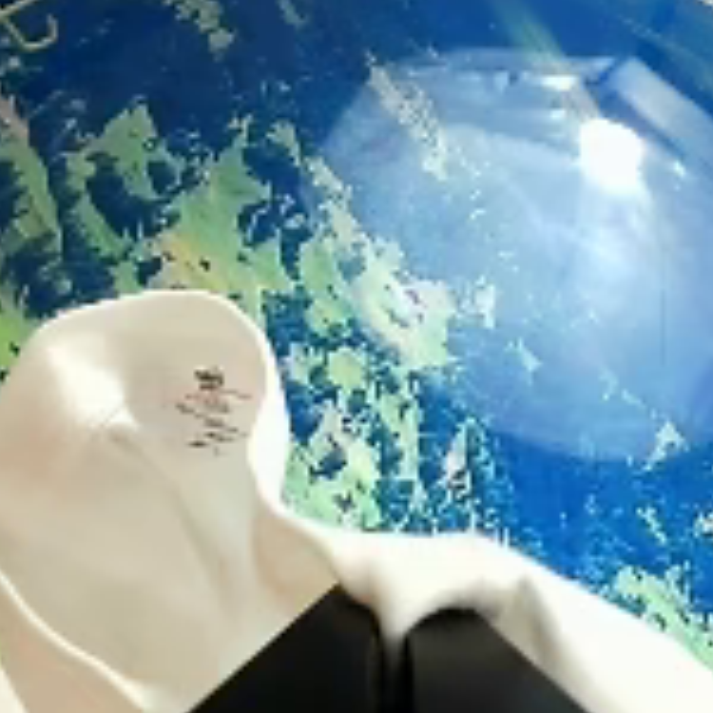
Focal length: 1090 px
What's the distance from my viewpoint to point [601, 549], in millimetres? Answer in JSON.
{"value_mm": 440}
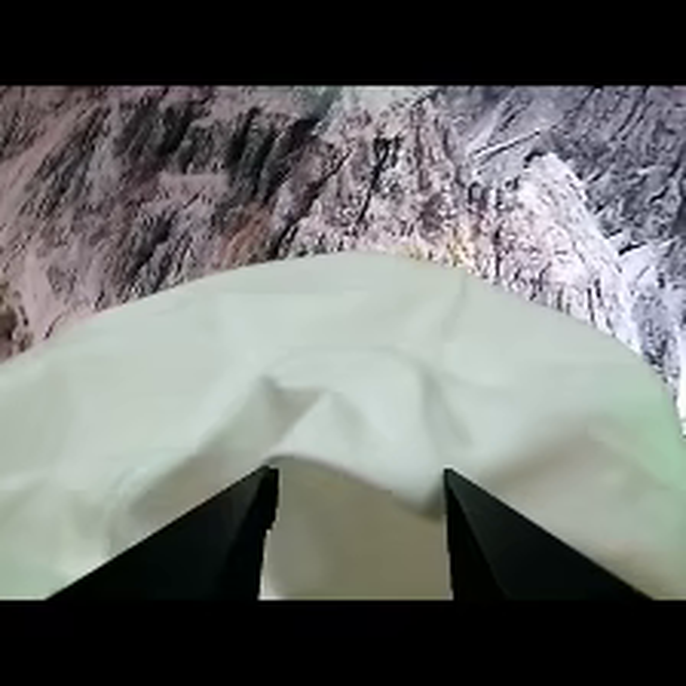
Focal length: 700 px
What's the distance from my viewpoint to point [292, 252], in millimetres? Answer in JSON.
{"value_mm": 363}
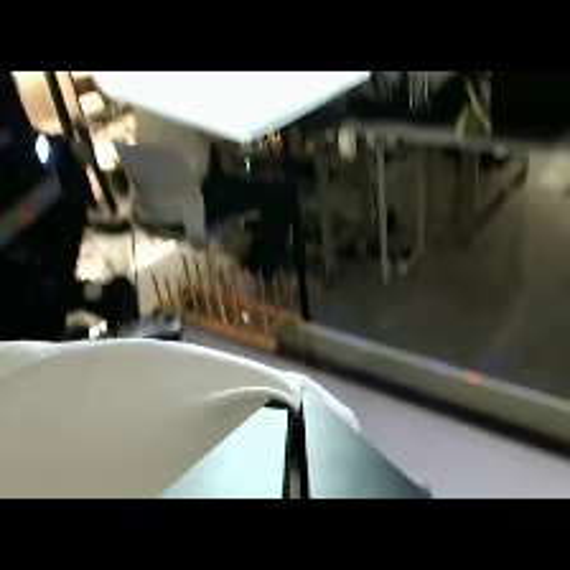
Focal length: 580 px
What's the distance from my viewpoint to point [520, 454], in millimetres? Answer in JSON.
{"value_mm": 839}
